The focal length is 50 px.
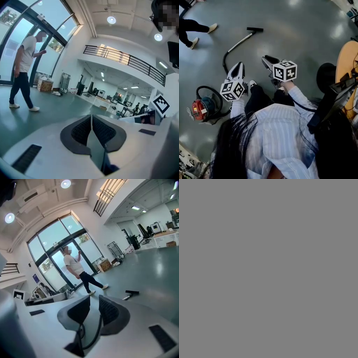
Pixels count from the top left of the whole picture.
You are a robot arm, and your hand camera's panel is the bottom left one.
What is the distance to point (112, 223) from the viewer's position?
287.7 centimetres

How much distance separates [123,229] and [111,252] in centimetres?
285.9

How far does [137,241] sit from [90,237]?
356.9cm

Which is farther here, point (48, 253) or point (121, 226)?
point (121, 226)

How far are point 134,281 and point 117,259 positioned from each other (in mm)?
2132

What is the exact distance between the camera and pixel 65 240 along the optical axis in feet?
8.521

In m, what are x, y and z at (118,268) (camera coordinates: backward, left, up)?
(-2.004, -1.236, 0.010)

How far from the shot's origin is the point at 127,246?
3142 mm

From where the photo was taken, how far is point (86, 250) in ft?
9.700

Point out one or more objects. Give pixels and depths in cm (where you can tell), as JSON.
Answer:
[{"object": "nozzle", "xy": [132, 292], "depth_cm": 76.1}, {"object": "glass doors", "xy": [58, 245]}]

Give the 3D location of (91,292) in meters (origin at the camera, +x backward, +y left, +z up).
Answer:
(-1.748, -0.058, -0.840)

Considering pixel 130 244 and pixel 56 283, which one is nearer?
pixel 56 283

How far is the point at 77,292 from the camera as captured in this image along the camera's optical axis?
249.1 cm

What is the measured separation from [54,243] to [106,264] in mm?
3080

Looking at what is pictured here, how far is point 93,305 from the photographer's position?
1.194m

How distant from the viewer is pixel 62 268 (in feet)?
8.868

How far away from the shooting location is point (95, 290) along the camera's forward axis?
5.741 feet
